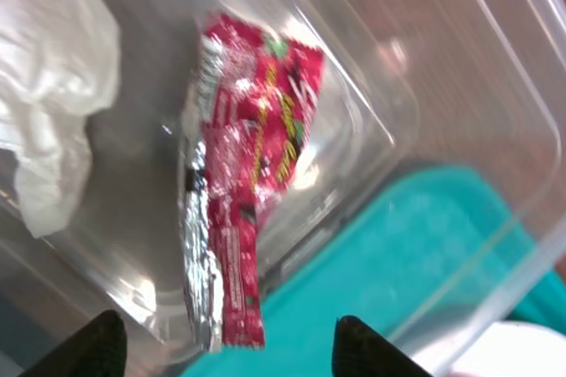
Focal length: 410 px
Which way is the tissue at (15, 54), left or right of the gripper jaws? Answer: Left
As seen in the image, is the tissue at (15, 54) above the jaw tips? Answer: Yes
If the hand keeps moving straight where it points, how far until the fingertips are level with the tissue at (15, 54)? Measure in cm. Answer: 6.2 cm
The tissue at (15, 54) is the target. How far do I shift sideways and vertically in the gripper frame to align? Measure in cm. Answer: Left 6.7 cm, up 5.5 cm
